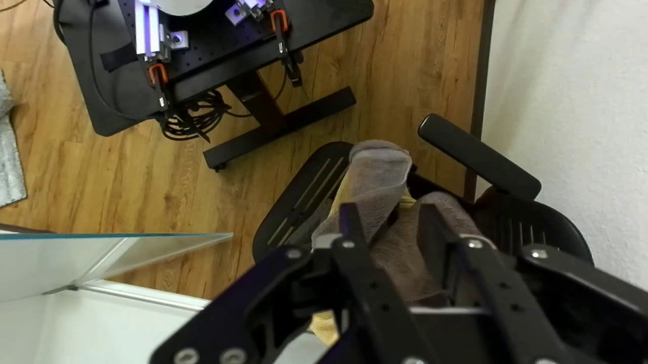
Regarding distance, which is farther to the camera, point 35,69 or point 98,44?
point 35,69

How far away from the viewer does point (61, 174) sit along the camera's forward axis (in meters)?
1.56

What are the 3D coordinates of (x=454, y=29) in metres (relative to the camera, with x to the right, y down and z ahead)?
(0.527, -0.624, 1.495)

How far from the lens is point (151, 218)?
4.941ft

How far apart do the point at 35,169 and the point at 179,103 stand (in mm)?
1242

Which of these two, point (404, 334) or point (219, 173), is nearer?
point (404, 334)

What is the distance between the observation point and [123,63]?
0.74m

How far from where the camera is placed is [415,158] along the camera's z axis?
143.5cm

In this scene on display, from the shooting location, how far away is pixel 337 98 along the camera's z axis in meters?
1.47

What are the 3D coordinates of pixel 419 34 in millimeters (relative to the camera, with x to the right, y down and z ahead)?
(386, -605, 1503)

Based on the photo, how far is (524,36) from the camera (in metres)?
1.14

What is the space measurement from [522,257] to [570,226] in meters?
0.48

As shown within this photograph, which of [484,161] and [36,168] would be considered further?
[36,168]

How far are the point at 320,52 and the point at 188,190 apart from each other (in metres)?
0.78

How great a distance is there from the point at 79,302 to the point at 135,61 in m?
1.13

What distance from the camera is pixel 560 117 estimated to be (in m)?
0.81

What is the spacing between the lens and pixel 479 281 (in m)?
0.10

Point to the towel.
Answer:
(377, 182)
